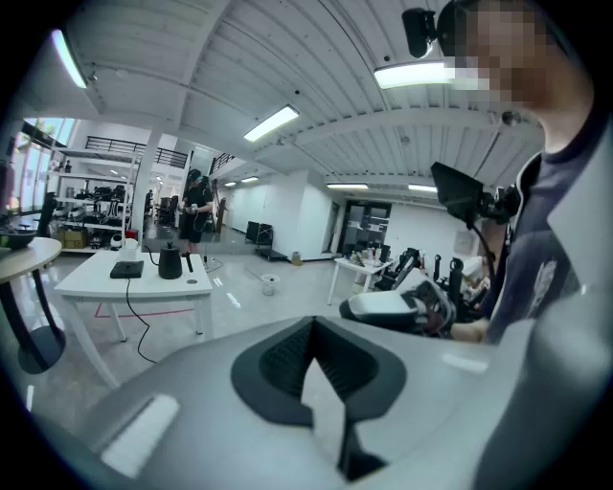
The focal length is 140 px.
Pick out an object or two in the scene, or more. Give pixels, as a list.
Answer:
- kettle (170, 261)

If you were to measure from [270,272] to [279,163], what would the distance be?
3119mm

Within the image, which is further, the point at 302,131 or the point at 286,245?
the point at 286,245

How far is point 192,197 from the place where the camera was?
2.011 metres

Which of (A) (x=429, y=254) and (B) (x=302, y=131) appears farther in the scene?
(A) (x=429, y=254)

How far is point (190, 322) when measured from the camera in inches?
44.34

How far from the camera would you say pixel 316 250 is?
5.112 metres

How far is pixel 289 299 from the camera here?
2.262 metres

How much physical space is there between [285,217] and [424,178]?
155.19 inches

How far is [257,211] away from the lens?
17.641 ft

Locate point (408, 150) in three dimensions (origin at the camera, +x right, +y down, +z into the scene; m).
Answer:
(1.794, -1.719, 2.053)

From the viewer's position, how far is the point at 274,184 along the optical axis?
481.1 cm

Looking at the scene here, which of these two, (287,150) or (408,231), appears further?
(408,231)

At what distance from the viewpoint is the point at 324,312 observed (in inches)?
81.89

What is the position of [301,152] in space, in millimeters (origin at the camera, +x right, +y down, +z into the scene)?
(-207, -2219, 3120)

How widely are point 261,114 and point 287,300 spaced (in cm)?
314.6

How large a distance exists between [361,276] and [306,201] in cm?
263.6

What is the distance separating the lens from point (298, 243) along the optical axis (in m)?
4.397
